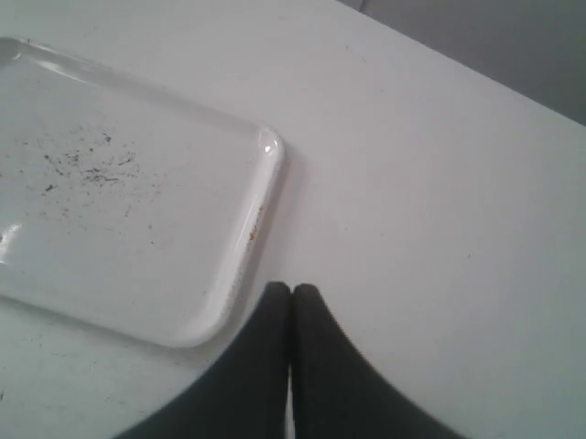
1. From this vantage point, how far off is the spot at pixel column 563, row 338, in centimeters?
It's 34.6 cm away.
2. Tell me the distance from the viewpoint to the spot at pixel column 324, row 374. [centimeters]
About 7.6 cm.
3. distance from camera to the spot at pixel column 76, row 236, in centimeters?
It's roughly 30.6 cm from the lens.
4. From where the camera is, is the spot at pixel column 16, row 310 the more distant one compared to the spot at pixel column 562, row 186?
no
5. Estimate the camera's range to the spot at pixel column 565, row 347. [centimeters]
Estimated at 34.2 cm.
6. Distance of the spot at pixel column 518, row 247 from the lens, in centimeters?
It's about 38.4 cm away.
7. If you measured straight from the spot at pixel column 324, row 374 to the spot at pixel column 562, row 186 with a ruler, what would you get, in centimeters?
It comes to 44.1 cm.
